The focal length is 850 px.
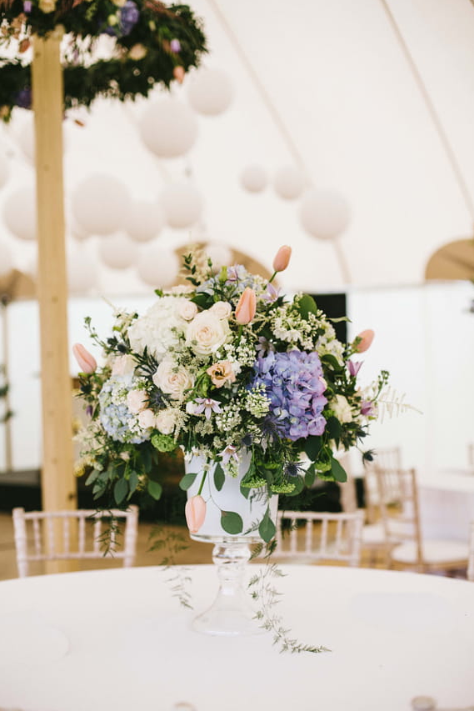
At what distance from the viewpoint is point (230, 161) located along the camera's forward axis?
8.70 metres

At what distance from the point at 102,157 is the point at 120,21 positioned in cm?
545

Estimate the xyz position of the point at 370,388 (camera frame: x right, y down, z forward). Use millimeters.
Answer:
(309, 77, 1964)

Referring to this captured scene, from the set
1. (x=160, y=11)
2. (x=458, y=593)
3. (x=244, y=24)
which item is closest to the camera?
(x=458, y=593)

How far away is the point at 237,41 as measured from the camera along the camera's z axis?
741 centimetres

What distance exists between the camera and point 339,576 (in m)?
2.44

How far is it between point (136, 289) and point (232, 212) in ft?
6.53

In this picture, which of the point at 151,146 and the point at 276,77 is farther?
the point at 276,77

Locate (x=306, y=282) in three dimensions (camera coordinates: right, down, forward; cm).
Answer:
(82, -85, 990)

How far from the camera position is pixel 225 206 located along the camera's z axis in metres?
9.20

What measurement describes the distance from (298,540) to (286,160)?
390cm

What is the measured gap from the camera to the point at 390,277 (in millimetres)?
9602

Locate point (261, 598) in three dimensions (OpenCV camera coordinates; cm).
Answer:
(6, 62, 217)

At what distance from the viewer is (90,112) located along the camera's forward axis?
14.7 feet

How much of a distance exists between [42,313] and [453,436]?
6540mm

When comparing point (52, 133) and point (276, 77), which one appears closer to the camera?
point (52, 133)

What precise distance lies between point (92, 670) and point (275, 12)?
247 inches

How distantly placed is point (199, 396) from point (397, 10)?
5.71 metres

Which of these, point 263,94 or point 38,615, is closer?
point 38,615

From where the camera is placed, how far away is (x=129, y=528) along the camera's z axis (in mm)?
3067

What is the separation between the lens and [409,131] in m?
7.82

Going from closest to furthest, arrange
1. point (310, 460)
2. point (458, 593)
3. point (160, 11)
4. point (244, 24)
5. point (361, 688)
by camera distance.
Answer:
point (361, 688) → point (310, 460) → point (458, 593) → point (160, 11) → point (244, 24)

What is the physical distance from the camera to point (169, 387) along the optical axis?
1.75 metres
